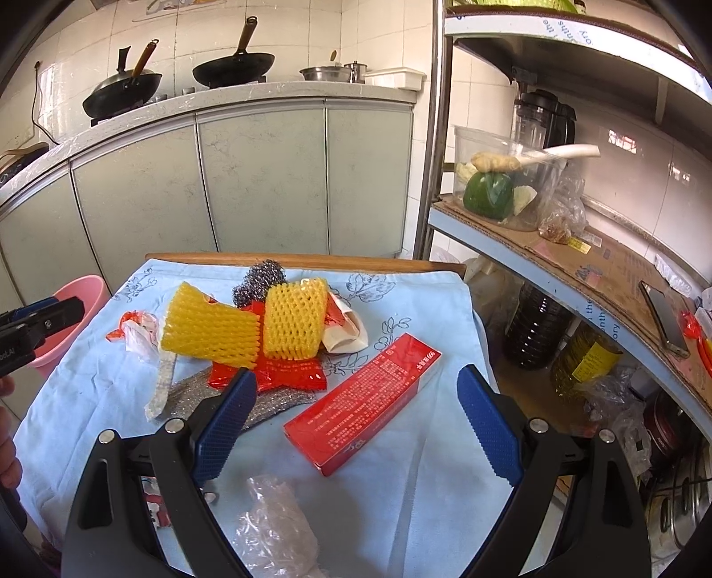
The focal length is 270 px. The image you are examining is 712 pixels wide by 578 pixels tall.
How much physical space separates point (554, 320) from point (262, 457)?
2.258 ft

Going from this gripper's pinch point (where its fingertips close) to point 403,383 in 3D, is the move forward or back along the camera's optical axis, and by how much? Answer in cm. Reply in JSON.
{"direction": "forward", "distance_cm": 7.1}

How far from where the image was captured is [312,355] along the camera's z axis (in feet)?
0.700

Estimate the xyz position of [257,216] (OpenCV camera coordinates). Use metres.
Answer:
(-0.309, -0.239, 0.795)

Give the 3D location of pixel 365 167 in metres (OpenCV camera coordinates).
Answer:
(0.030, -0.453, 0.918)

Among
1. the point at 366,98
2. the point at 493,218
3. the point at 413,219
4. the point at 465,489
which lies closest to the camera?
the point at 465,489

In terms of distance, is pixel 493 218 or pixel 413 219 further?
pixel 413 219

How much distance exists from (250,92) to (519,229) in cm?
73.3

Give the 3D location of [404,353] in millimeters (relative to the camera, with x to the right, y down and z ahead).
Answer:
(40, 51, 225)

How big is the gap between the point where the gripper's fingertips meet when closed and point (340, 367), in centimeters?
11.8

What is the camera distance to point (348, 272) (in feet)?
1.156

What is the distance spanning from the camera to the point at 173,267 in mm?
359

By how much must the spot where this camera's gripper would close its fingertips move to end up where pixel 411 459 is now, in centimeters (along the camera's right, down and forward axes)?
(3.9, 8.3, 4.0)

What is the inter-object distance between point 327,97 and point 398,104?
0.972 ft

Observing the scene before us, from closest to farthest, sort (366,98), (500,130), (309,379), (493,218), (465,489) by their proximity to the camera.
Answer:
1. (465,489)
2. (309,379)
3. (493,218)
4. (500,130)
5. (366,98)

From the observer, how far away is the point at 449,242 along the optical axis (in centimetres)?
101.1

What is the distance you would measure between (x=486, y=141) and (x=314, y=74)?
28.20 inches

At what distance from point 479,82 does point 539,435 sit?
956mm

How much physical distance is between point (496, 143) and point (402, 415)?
424 millimetres

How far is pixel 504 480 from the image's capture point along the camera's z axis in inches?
5.45

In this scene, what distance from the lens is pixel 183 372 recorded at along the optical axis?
0.219 metres

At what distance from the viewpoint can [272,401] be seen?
196 millimetres

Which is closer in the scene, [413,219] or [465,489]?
[465,489]

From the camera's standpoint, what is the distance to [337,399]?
0.189 meters

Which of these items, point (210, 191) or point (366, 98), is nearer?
point (210, 191)

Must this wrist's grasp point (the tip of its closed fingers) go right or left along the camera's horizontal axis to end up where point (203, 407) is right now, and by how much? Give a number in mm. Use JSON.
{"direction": "left", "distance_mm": 53}

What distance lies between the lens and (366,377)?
0.205 m
